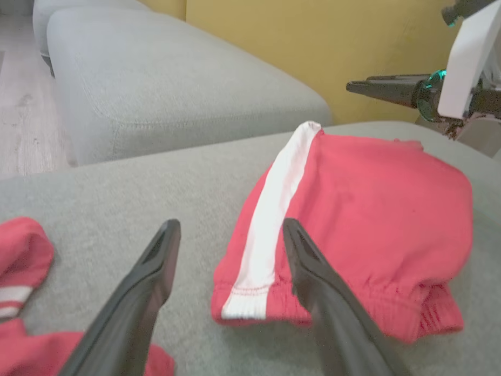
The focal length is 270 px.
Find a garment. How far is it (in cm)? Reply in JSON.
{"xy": [377, 199], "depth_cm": 20.9}
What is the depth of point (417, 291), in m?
0.117
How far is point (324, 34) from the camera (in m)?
0.671
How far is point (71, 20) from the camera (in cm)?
83.1
